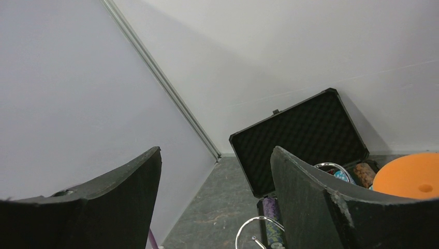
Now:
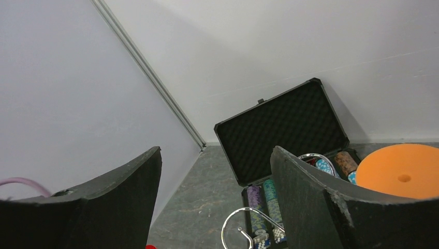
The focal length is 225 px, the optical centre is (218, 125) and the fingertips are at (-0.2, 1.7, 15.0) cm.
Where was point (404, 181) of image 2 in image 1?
[425, 191]
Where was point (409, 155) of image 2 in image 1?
[430, 164]
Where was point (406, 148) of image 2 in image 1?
[425, 157]
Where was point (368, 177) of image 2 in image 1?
[386, 187]
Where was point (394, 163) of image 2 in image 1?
[413, 171]
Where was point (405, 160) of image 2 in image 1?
[425, 168]
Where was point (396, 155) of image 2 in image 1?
[415, 165]
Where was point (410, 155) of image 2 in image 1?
[431, 164]
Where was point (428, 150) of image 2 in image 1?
out of view
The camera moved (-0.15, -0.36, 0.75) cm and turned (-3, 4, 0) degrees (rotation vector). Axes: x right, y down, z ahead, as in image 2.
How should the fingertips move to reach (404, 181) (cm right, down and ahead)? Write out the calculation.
In image 1: (425, 191)
Lens distortion: small
Without the rotation = (425, 191) rotated by (3, -4, 0) degrees = (395, 175)
Parallax in x = 395 − 404 = -9 px, too small to triangulate
Estimated depth ≈ 19.6 cm
Right of the camera ≈ 16.5 cm
Down from the camera ≈ 4.9 cm
From the fingertips = (right, down, depth) − fingertips = (16.5, 4.9, 19.6) − (-0.2, 1.7, 15.0) = (16.7, 3.2, 4.6) cm
Between the fingers? no
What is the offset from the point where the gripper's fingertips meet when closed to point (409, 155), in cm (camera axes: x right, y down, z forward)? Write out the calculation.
In image 1: (430, 164)
Lens distortion: small
Without the rotation = (430, 164) rotated by (3, -4, 0) degrees = (401, 150)
Parallax in x = 401 − 409 = -8 px, too small to triangulate
Estimated depth ≈ 20.5 cm
Right of the camera ≈ 17.7 cm
Down from the camera ≈ 2.8 cm
From the fingertips = (right, down, depth) − fingertips = (17.7, 2.8, 20.5) − (-0.2, 1.7, 15.0) = (17.9, 1.1, 5.5) cm
Between the fingers? no
